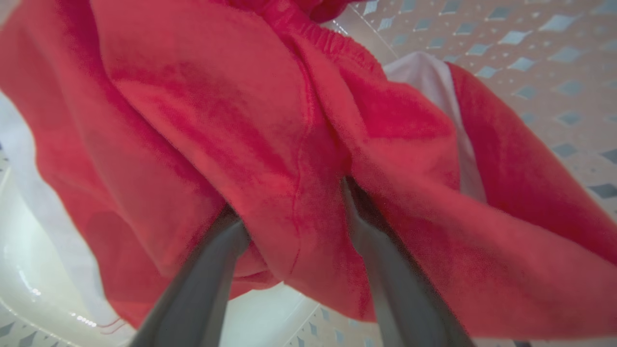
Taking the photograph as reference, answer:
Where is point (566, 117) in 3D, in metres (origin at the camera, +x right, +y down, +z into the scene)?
(0.099, -0.019, 0.085)

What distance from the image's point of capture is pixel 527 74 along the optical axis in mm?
93

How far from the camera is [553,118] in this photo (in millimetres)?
90

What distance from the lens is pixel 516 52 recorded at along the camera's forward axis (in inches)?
3.62

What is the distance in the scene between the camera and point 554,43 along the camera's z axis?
8.0 centimetres

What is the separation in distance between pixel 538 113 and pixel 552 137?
0.012 m

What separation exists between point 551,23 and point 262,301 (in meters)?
0.207

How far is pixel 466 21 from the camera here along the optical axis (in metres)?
0.098

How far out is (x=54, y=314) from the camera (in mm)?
126

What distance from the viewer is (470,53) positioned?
10.7cm

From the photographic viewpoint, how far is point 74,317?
131 mm

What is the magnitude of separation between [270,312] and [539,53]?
203 millimetres

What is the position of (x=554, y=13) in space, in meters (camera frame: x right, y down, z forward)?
(0.084, -0.053, 0.074)
